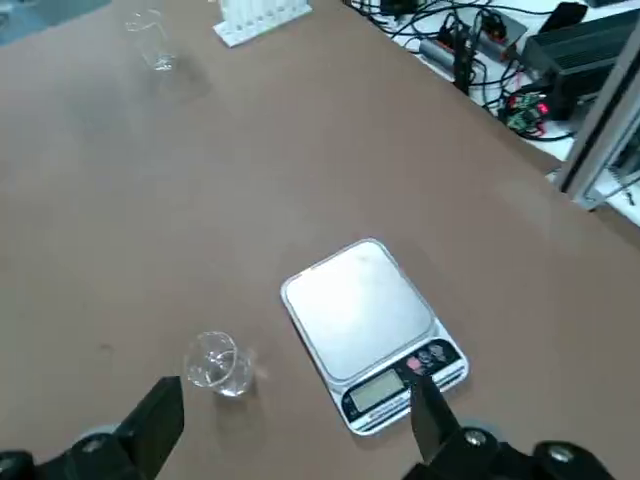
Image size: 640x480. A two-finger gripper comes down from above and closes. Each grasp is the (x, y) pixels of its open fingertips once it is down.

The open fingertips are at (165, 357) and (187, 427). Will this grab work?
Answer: No

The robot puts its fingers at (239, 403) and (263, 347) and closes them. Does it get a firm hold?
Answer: No

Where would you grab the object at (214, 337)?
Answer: [[209, 327], [231, 399]]

